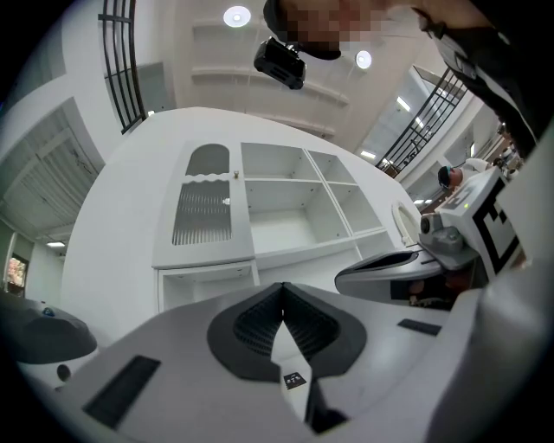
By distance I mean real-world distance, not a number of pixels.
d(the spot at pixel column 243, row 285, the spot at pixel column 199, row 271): 0.266 metres.
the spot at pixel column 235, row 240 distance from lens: 0.372 metres.
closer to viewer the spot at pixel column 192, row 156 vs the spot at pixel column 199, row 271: The spot at pixel column 199, row 271.
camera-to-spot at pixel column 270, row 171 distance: 0.892 metres.
